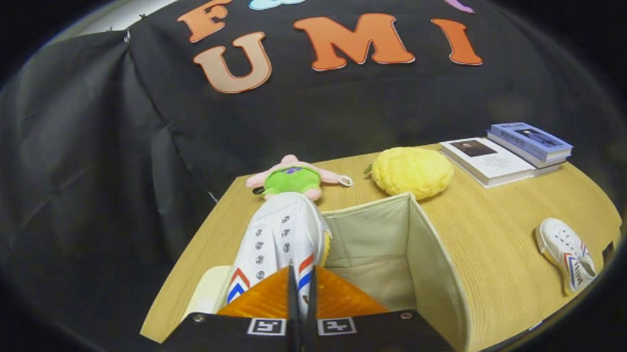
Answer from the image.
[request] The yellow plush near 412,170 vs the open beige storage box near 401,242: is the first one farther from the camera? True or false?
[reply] true
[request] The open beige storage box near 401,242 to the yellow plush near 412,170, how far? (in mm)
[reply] 156 mm
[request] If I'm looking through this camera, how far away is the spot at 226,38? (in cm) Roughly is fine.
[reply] 47 cm
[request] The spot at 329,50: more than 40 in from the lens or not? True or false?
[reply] false
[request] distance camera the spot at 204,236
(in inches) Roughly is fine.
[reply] 15 in
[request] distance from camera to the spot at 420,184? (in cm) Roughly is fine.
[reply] 32 cm
